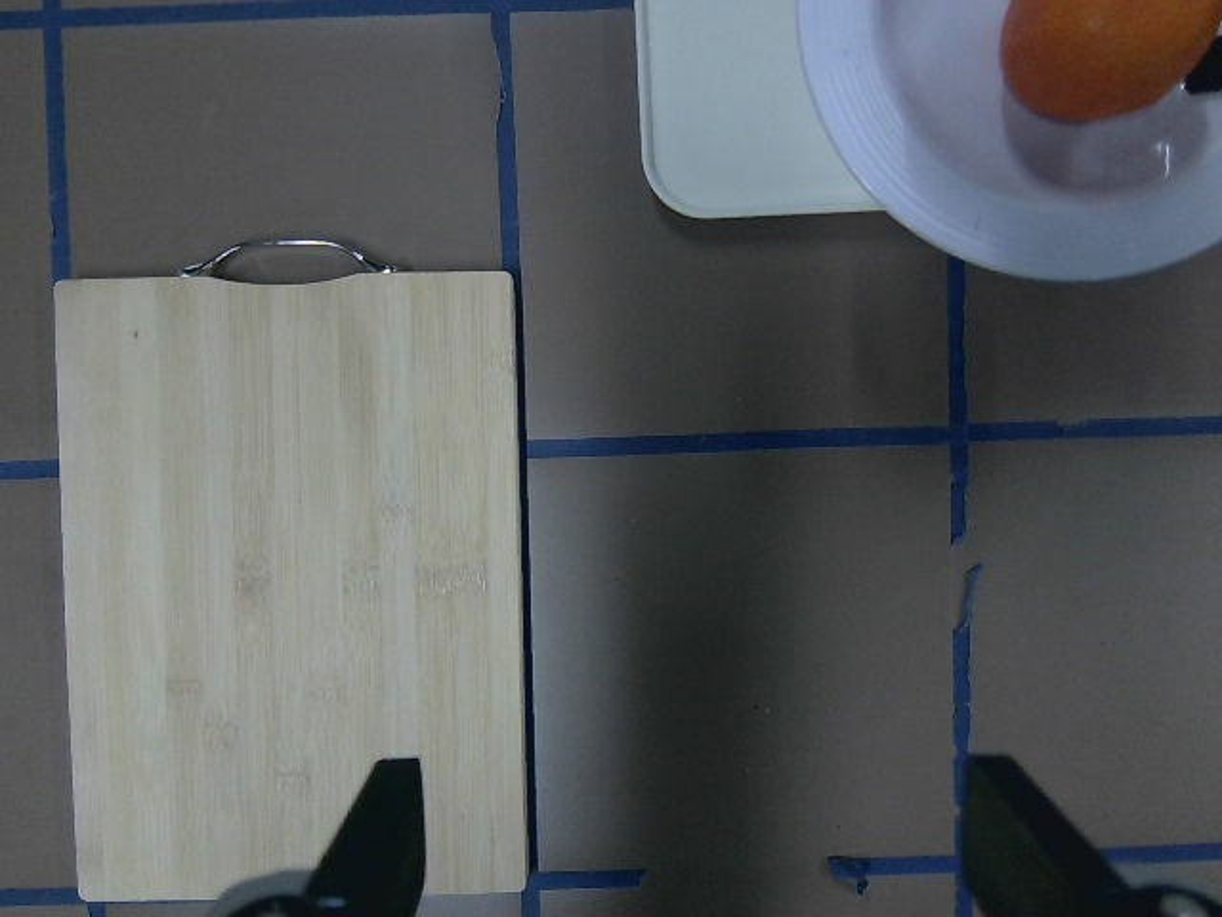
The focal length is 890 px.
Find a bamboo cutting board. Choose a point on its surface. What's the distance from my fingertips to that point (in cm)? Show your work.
Where the fingertips would meet: at (684, 779), depth ≈ 16.0 cm
Bamboo cutting board: at (289, 575), depth ≈ 47.4 cm
Forward = object depth - fingertip depth = 47.4 - 16.0 = 31.4 cm
Right of the fingertips ≈ -18.7 cm
Down from the fingertips ≈ 0.3 cm
Total distance = √(forward² + right² + down²) = √(31.4² + (-18.7)² + 0.3²) = 36.5 cm
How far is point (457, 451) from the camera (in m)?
0.474
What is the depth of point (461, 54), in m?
0.477
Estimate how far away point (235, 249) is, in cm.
47.7
